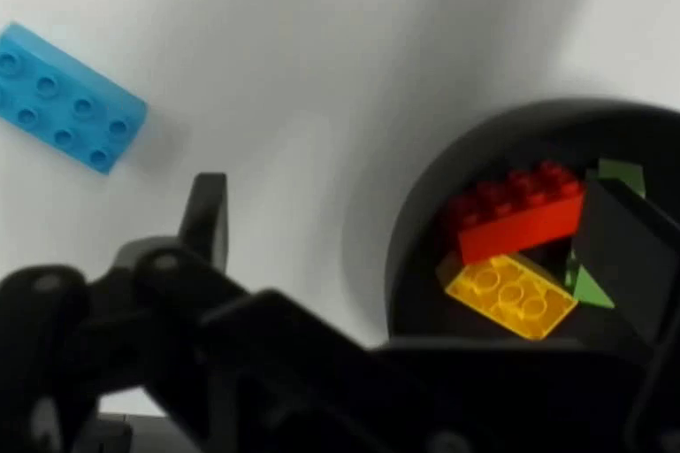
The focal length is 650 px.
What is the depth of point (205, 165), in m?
0.306
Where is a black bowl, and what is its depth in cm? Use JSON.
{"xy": [452, 157], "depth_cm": 29.9}
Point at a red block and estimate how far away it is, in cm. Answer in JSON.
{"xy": [518, 226], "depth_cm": 29.2}
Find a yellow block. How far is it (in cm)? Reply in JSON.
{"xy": [513, 297], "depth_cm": 31.8}
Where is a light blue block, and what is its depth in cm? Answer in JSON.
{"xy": [58, 101], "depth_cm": 27.1}
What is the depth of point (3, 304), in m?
0.101
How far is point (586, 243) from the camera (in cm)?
15.8
